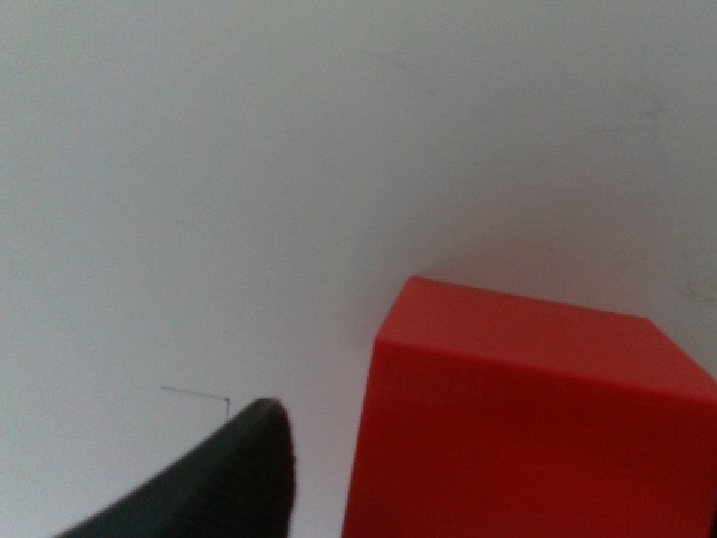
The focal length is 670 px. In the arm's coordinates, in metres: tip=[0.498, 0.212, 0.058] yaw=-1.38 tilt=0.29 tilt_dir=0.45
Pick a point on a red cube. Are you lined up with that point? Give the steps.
Red cube: pixel (532, 404)
Where the gripper would land: (495, 448)
Offset right in the picture ≈ 0.006 m
Offset up in the picture ≈ 0.013 m
Picture right, in the arm's axes = (cos(yaw), sin(yaw)) = (cos(-1.38), sin(-1.38)) = (0.190, -0.982)
Picture up, in the arm's axes = (-sin(yaw), cos(yaw)) = (0.982, 0.190)
Move = offset right × picture right + offset up × picture up = 0.006 × (0.190, -0.982) + 0.013 × (0.982, 0.190) = (0.014, -0.003) m
New position = tip + move = (0.498, 0.212) + (0.014, -0.003) = (0.512, 0.209) m
Length of the move = √(0.014² + (-0.003)²) = 0.014 m
Lined up (within 0.02 m)? 0.014 < 0.02, so yes
